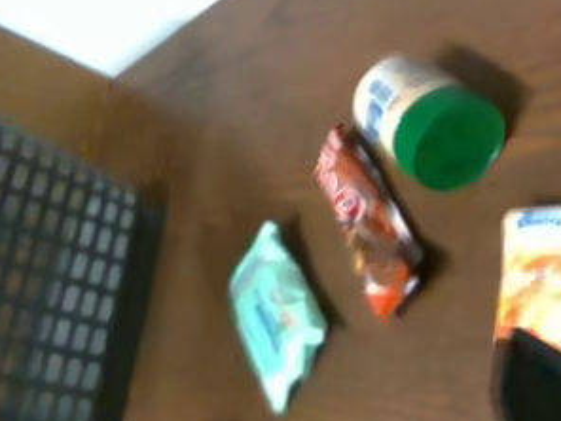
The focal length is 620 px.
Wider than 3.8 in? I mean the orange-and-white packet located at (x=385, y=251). No.
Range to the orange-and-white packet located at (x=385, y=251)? 0.410 m.
